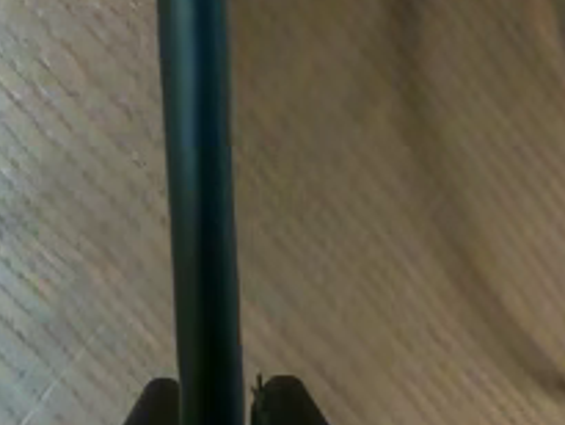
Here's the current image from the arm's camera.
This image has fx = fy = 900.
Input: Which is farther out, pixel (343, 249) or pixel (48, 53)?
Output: Pixel (343, 249).
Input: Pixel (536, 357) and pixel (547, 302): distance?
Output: Approximately 1.3 centimeters.
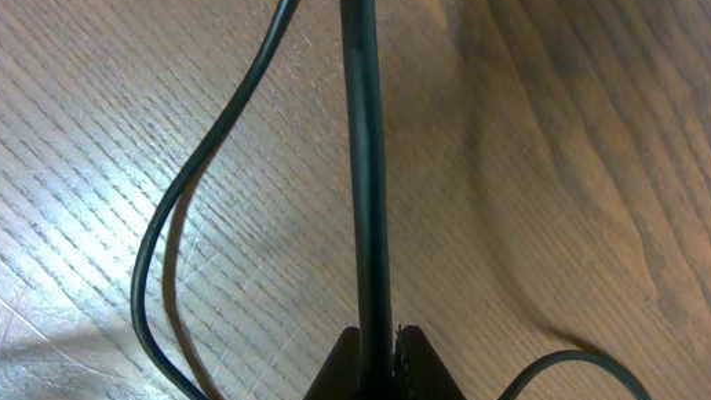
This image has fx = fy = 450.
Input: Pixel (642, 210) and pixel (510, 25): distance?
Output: Approximately 10.2 centimeters.
